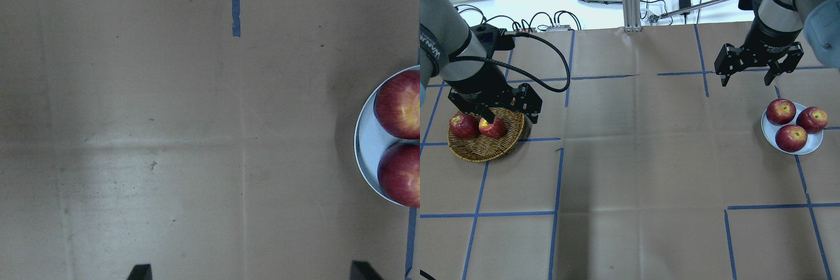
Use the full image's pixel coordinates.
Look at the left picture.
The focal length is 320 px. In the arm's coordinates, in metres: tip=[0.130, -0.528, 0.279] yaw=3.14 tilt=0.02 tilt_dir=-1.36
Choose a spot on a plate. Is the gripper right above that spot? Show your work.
Plate: pixel (363, 135)
Where the gripper would land: (236, 180)
Offset right in the picture ~ 0.163 m
Offset up in the picture ~ 0.055 m
Picture right, in the arm's axes = (cos(yaw), sin(yaw)) = (cos(3.14), sin(3.14)) = (-1.000, 0.002)
Picture up, in the arm's axes = (-sin(yaw), cos(yaw)) = (-0.002, -1.000)
Move = offset right * picture right + offset up * picture up = 0.163 * (-1.000, 0.002) + 0.055 * (-0.002, -1.000) = (-0.163, -0.055) m
Goal = tip + move = (0.130, -0.528) + (-0.163, -0.055) = (-0.033, -0.583) m
Distance to move = sqrt((-0.163)**2 + (-0.055)**2) = 0.172 m
Lined up (within 0.02 m)? 0.172 >= 0.02, so no
